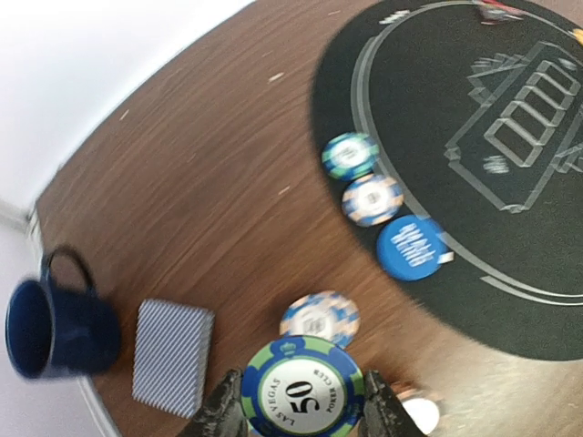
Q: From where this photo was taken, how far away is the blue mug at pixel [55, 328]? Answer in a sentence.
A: It's roughly 6.6 inches from the lens.
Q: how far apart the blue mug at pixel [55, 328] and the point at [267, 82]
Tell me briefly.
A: About 12.1 inches.
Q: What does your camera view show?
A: A gripper holds a poker chip above a wooden table with more chips, a striped card deck, a dark blue mug and a black poker mat.
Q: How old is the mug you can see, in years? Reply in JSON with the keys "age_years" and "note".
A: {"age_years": null, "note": "The mug's age can't be told from a photo."}
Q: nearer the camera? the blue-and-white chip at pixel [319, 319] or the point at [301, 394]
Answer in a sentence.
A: The closer one is the point at [301, 394].
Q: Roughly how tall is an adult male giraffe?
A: About 5 to 5.5 metres.
